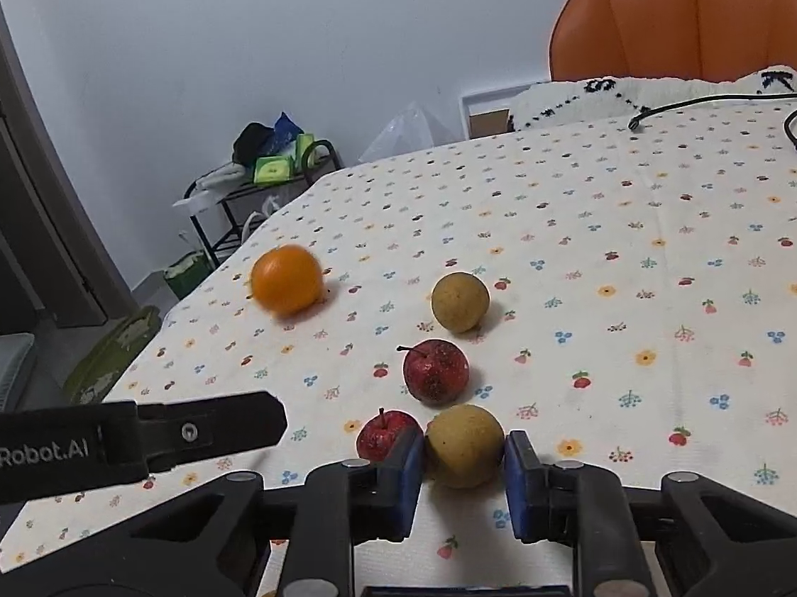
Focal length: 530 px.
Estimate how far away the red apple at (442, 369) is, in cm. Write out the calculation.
True size ~ 2.5 cm
Opposite edges: (404, 379), (467, 364)
Size in pixels = sqrt((467 - 404)**2 + (379 - 364)**2) = 65 px
Depth = focal length * true size / size in pixels = 530 * 2.5 / 65 = 20.4 cm
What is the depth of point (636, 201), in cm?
29.5
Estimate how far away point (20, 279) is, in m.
2.501
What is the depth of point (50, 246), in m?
2.147
